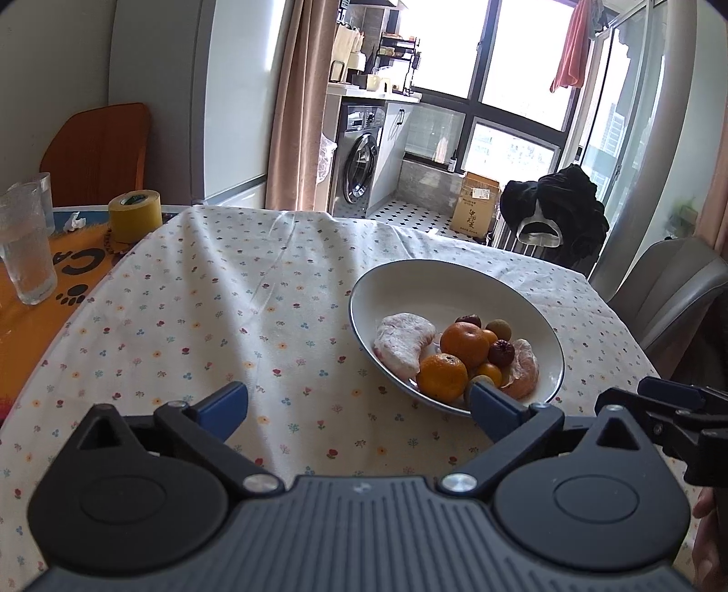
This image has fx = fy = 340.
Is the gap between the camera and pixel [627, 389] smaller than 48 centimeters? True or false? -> True
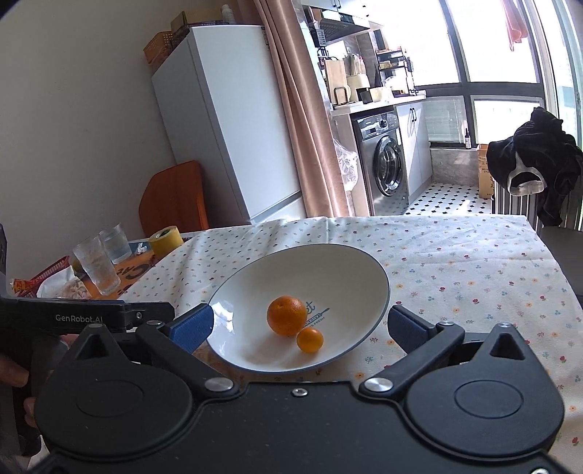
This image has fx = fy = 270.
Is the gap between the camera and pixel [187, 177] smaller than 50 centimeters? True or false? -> False
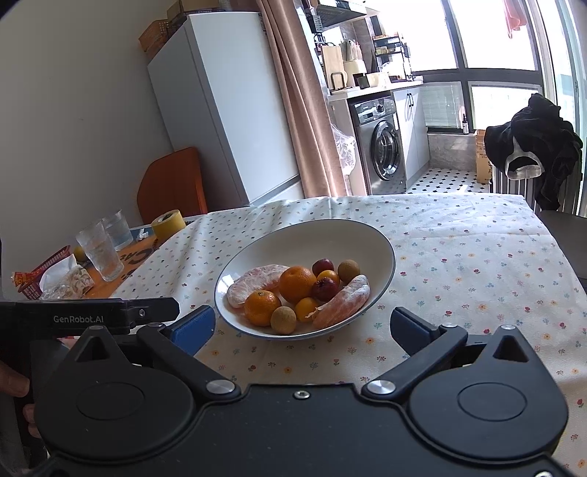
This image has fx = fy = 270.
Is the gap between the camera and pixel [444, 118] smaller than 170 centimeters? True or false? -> False
